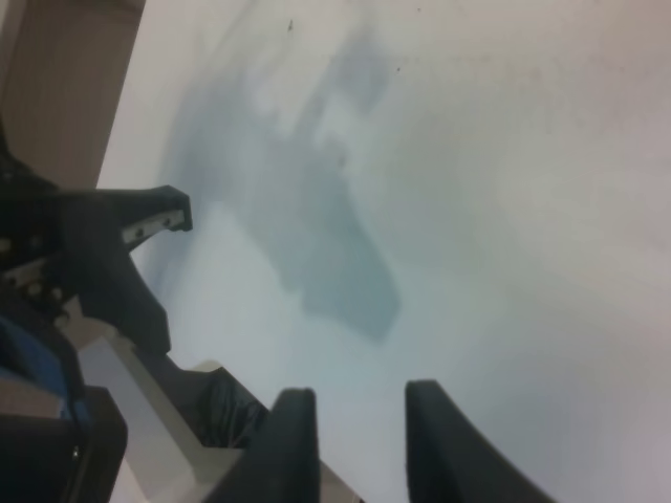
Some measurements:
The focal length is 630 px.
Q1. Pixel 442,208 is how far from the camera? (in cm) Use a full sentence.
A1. From the viewpoint of this photo, pixel 442,208 is 28.2 cm away.

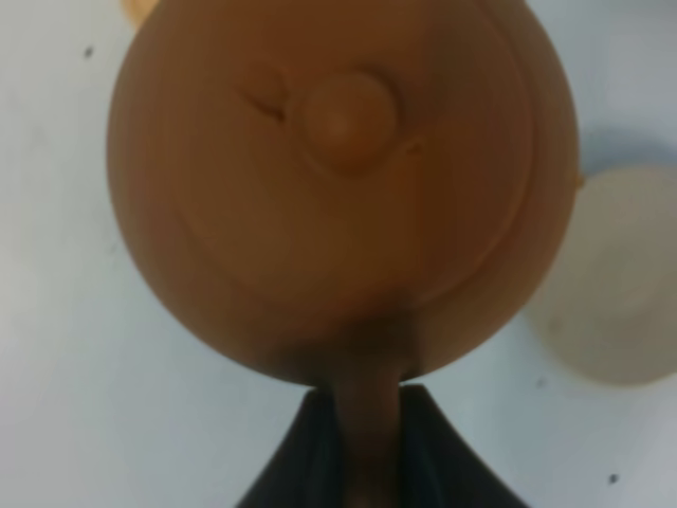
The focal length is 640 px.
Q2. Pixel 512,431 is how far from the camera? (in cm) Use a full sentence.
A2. From the viewpoint of this photo, pixel 512,431 is 31.6 cm away.

